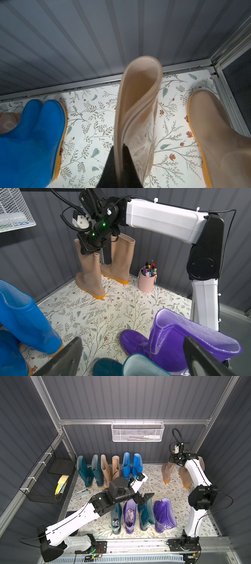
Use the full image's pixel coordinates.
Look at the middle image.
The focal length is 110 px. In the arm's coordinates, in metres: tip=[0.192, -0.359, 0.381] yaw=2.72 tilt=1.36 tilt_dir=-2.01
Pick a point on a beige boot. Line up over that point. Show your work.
Beige boot: pixel (90, 274)
Going straight down, the gripper lands at: (128, 371)
Gap right in the picture ≈ -0.177 m
Gap up in the picture ≈ 0.353 m
Picture right, in the arm's axes = (cos(yaw), sin(yaw)) = (cos(2.72), sin(2.72)) = (-0.912, 0.409)
Picture up, in the arm's axes = (-sin(yaw), cos(yaw)) = (-0.409, -0.912)
Move = gap right × picture right + gap up × picture up = -0.177 × (-0.912, 0.409) + 0.353 × (-0.409, -0.912) = (0.017, -0.394) m
Goal = tip + move = (0.192, -0.359) + (0.017, -0.394) = (0.209, -0.753) m
Length of the move = √(0.017² + (-0.394)²) = 0.394 m
Lined up already (within 0.02 m)? 0.394 ≥ 0.02, so no
